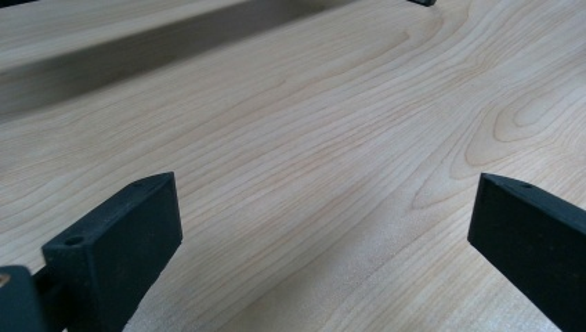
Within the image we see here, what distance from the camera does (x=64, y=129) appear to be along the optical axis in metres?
0.184

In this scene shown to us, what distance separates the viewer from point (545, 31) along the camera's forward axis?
0.250m

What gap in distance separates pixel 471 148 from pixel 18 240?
0.233m

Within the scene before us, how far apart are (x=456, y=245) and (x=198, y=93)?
178mm

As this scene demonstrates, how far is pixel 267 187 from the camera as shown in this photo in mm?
157

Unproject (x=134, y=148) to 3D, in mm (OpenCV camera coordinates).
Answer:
(-92, -10, 174)

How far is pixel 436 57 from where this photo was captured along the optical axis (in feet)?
0.748

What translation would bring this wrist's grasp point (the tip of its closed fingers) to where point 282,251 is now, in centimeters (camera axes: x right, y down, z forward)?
(-1.4, 3.0, 2.1)

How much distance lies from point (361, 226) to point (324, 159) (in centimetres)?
4.4

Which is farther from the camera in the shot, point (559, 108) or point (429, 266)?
point (559, 108)

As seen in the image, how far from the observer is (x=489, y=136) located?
0.176 meters

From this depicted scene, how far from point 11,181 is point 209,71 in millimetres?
134

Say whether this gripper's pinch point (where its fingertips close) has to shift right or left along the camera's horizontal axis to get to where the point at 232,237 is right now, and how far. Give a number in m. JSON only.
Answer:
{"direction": "left", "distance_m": 0.037}

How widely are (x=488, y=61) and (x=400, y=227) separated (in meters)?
0.167

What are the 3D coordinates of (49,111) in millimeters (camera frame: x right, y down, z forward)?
(-160, -36, 195)

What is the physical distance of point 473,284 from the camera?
0.403 feet

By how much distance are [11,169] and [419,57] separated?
273 mm

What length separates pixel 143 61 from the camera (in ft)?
0.763

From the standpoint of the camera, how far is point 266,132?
0.597 ft

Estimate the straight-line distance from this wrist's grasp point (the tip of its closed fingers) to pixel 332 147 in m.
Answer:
0.064

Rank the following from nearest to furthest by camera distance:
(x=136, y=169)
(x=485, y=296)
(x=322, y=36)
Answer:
(x=485, y=296) → (x=136, y=169) → (x=322, y=36)

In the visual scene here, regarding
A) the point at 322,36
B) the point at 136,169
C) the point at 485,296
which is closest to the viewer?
the point at 485,296

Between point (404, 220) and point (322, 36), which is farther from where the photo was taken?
point (322, 36)

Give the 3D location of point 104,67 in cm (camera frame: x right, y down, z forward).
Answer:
(-14.5, -7.6, 22.8)

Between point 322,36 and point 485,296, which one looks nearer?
point 485,296

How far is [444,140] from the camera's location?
17.4 centimetres

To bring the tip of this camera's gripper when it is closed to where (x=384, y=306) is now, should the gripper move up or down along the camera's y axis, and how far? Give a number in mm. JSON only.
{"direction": "down", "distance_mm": 48}
